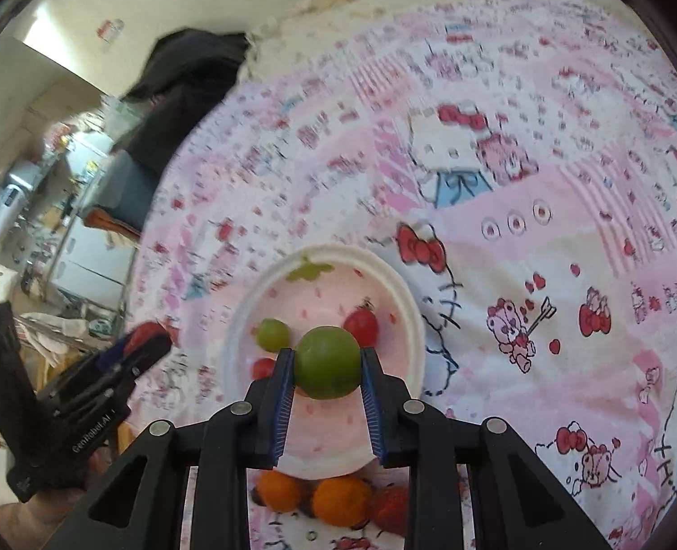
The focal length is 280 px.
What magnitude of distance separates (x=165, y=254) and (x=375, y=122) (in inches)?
14.52

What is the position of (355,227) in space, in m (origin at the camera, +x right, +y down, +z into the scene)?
(0.015, -0.041, 0.239)

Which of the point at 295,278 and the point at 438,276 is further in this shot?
the point at 295,278

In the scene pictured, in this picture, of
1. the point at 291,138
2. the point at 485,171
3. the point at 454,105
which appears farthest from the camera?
the point at 291,138

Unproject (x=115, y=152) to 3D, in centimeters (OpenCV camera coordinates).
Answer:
(-67.0, -38.2, 57.3)

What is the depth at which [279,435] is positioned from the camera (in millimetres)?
71

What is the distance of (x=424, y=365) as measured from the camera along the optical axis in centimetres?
16.3

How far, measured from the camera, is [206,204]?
40.5 centimetres

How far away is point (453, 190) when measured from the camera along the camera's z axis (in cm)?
20.5

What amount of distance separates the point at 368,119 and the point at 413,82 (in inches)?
3.19

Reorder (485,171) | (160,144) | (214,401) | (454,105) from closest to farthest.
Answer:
(485,171), (454,105), (214,401), (160,144)

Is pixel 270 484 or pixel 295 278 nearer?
pixel 270 484

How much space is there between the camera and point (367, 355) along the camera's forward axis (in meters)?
0.11

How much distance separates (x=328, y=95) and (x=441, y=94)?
0.20 meters

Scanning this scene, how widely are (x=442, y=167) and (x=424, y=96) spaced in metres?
0.12

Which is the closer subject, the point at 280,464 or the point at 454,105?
the point at 280,464

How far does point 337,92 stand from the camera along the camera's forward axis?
1.182 feet

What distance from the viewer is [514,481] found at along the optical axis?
45 mm

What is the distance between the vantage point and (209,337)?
0.30m

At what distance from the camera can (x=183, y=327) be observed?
310 millimetres

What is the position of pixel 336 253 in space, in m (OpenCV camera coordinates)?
(-0.002, -0.018, 0.238)

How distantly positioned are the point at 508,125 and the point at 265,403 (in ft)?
0.92

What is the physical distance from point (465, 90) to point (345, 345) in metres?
0.30
